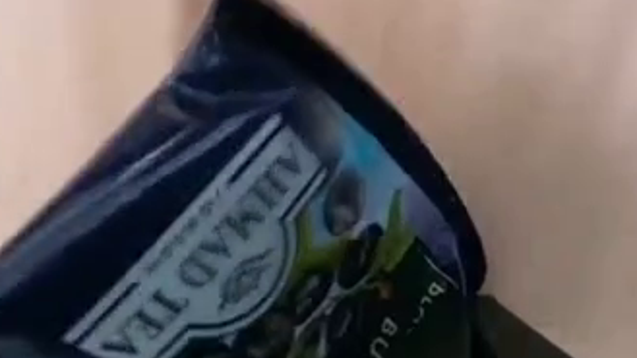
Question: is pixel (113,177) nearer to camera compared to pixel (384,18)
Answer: Yes

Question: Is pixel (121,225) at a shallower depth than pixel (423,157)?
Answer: Yes

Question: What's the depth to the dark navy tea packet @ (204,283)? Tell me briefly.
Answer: Estimated at 3.0 inches.

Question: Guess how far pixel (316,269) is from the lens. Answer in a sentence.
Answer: It's about 3.3 inches away.

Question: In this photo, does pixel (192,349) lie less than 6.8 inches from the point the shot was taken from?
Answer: Yes

